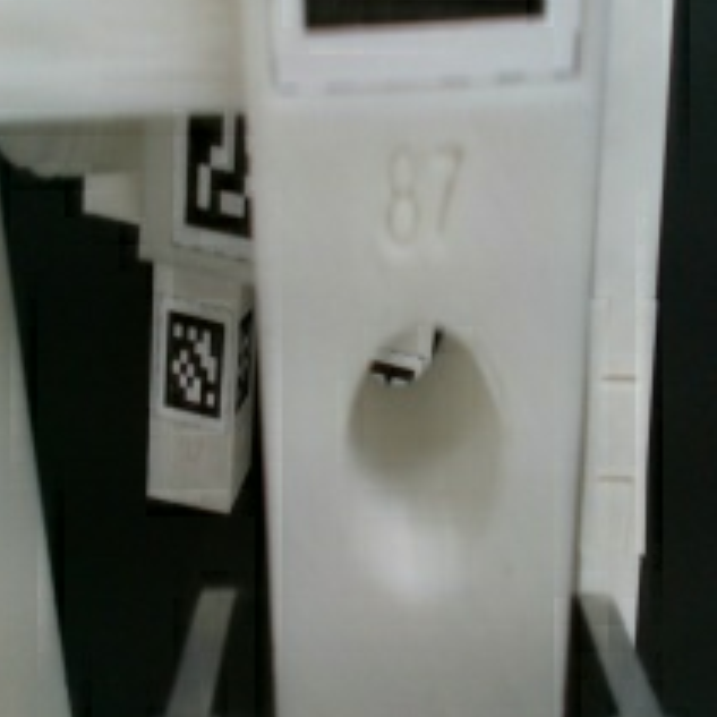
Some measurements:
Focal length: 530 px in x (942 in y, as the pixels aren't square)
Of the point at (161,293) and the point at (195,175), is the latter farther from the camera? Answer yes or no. no
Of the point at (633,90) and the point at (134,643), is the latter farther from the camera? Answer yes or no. yes
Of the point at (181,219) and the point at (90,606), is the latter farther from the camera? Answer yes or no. yes
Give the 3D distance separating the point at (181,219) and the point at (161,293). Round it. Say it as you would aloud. eight centimetres
